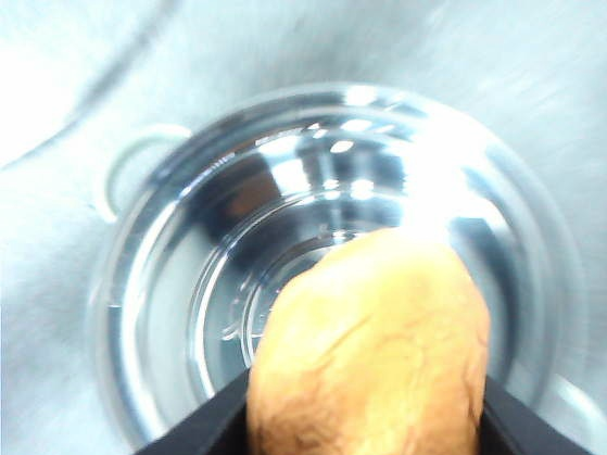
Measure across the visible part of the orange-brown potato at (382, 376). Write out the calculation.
Actual size ≈ 4.5 cm
Opposite edges: (250, 373), (484, 379)
Size in pixels = √((484 − 250)² + (379 − 373)²) = 234 px
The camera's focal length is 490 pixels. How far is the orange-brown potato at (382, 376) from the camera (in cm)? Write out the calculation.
Distance = focal length × actual size / size in pixels = 490 × 4.5 / 234 = 9.4 cm
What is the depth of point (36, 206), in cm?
41.7
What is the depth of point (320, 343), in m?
0.088
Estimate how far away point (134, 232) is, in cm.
27.1
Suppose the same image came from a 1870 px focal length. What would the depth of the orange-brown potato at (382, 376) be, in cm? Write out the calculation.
Distance = focal length × actual size / size in pixels = 1870 × 4.5 / 234 = 36.0 cm
